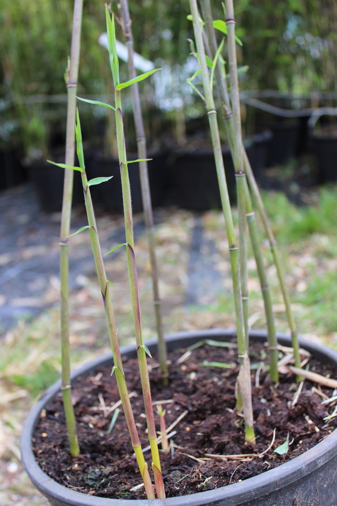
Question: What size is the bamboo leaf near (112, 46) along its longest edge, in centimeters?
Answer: 8.7 centimeters.

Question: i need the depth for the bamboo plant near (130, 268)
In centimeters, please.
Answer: It's about 81.0 centimeters away.

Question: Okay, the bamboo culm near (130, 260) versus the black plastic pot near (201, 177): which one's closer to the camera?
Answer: The bamboo culm.

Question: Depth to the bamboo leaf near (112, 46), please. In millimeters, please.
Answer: Looks like 753 millimeters.

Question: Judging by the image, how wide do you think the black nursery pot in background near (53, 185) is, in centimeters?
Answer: I'd estimate 27.5 centimeters.

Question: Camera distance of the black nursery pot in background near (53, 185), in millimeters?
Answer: It's roughly 3132 millimeters from the lens.

